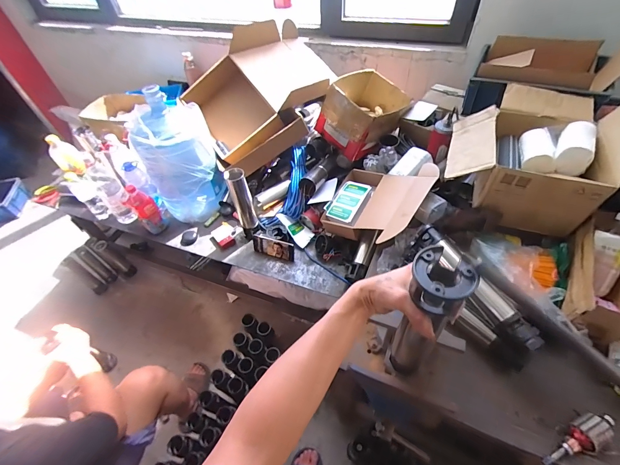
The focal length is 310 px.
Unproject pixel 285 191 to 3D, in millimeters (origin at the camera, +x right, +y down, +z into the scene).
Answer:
(-102, -167, 1251)

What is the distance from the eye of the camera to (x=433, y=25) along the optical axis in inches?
54.81

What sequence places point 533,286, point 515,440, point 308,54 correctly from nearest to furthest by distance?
point 515,440, point 533,286, point 308,54

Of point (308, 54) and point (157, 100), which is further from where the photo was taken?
point (308, 54)

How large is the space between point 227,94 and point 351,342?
1.397m

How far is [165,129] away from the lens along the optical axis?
3.445 feet

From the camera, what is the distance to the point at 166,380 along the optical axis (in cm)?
105.5

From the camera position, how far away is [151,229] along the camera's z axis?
1.225 meters

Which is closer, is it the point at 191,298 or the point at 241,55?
the point at 241,55

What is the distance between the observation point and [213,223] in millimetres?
1278

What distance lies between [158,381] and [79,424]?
0.779 feet

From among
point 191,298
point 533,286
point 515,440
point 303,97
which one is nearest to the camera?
point 515,440

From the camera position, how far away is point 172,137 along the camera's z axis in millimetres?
1084

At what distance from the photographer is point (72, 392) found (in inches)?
53.56

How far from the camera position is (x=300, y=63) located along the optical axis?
134.0 centimetres

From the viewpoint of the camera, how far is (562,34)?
3.918 feet

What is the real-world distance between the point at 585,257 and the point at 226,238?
3.576 ft

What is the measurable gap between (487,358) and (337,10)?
1.578 meters

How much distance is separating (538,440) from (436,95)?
1203mm

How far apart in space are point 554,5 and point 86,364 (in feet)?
6.892

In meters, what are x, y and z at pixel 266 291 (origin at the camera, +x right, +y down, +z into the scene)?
(-0.211, 0.286, 1.489)

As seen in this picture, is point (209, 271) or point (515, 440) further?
point (209, 271)

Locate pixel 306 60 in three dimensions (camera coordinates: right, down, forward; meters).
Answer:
(-0.016, -0.762, 1.355)
